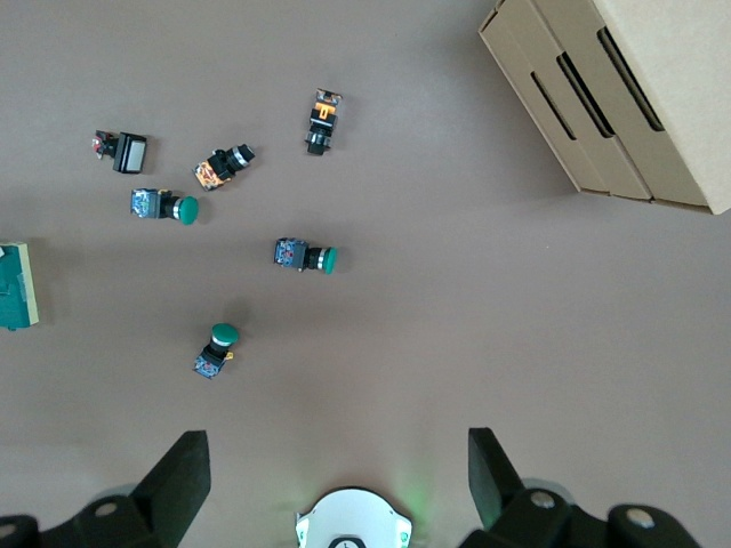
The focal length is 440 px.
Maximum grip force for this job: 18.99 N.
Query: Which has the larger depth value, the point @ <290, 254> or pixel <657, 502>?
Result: pixel <657, 502>
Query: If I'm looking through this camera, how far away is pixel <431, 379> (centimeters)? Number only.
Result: 65.5
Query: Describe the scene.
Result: Six small dark components, some with green round ends and some with orange or clear parts, are scattered on a plain grey surface. A large beige box with dark slots is at the upper right, and part of a teal object shows at the left edge. Black gripper fingers and a white rounded device are at the bottom.
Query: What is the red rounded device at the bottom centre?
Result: The rounded device at the bottom centre is white, not red, and looks like part of the robot or gripper.
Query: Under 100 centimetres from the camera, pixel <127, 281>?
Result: Yes
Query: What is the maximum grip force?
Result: 18.99 N
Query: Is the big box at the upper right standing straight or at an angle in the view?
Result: It sits at an angle in the view.
